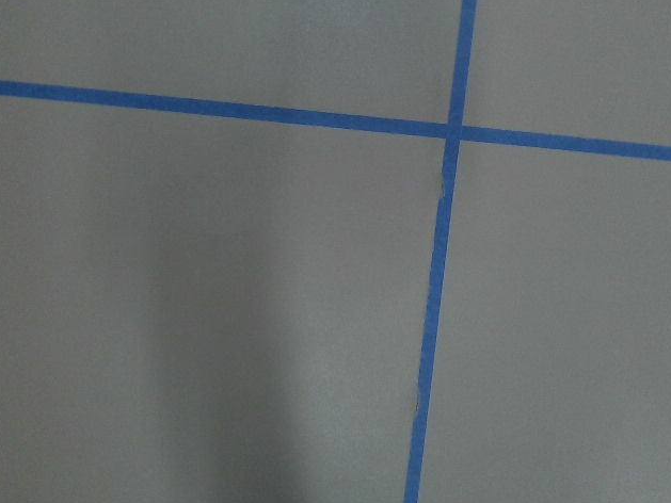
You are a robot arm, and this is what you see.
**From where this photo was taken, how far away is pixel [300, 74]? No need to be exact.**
33 cm, roughly.

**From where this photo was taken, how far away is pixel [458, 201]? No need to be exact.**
34 cm, roughly.

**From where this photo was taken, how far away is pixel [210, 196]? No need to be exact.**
34 cm, roughly.

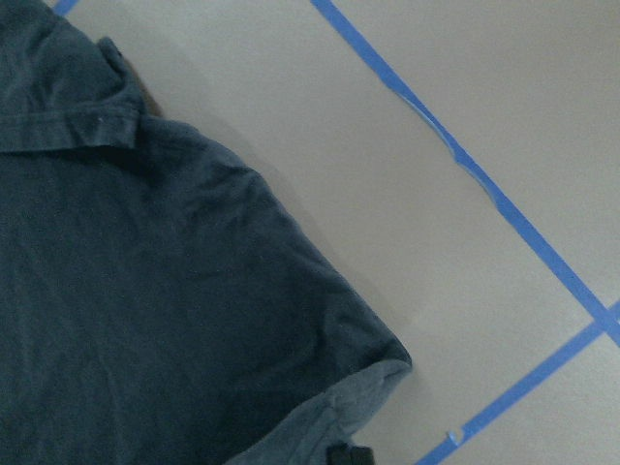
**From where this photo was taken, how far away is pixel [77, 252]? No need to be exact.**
31 cm, roughly.

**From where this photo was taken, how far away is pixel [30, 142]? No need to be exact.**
30 cm, roughly.

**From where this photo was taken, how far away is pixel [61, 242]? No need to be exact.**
31 cm, roughly.

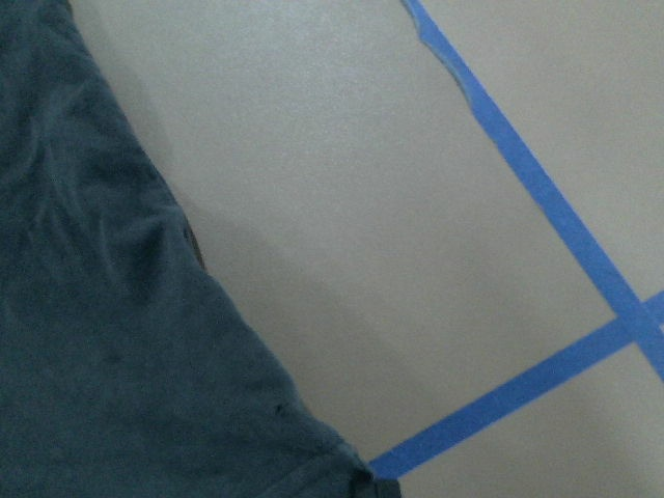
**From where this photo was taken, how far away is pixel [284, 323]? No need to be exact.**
19 cm, roughly.

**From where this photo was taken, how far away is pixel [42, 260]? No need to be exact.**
21 cm, roughly.

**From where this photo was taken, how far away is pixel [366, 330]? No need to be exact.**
19 cm, roughly.

